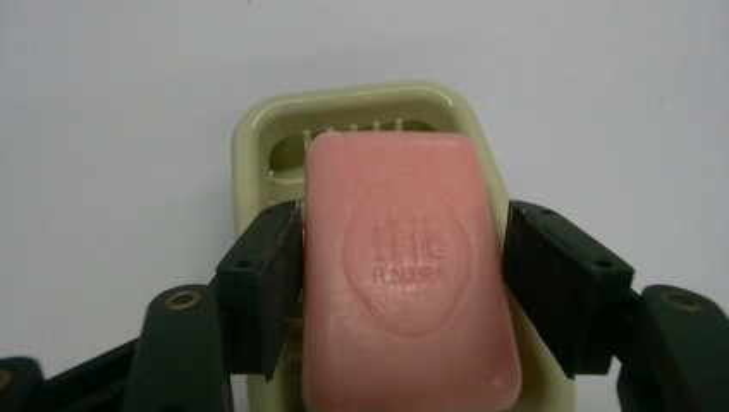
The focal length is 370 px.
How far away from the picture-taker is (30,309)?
12.5 centimetres

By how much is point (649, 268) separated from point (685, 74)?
11.1 centimetres

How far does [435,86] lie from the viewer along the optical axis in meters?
0.132

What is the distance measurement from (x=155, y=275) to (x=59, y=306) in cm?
3.2

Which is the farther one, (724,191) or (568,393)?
(724,191)

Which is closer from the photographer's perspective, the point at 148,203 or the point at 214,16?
the point at 148,203

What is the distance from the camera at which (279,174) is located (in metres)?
0.134

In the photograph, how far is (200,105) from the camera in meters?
0.162

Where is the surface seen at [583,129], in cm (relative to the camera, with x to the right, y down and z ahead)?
(9.9, -3.5, 16.8)

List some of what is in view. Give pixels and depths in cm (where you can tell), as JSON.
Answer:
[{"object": "pale green soap dish", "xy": [361, 110], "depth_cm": 13.2}, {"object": "pink soap bar", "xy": [410, 275]}]

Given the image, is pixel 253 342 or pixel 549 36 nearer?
pixel 253 342

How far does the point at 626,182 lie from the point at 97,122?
0.226m

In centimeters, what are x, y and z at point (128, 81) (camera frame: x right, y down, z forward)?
(-10.5, -5.6, 16.5)

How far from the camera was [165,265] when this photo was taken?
0.134 metres

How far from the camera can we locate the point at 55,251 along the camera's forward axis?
13.4 centimetres

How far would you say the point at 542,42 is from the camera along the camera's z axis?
0.188 m

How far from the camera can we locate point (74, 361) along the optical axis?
12.0cm

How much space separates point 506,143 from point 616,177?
1.92 inches
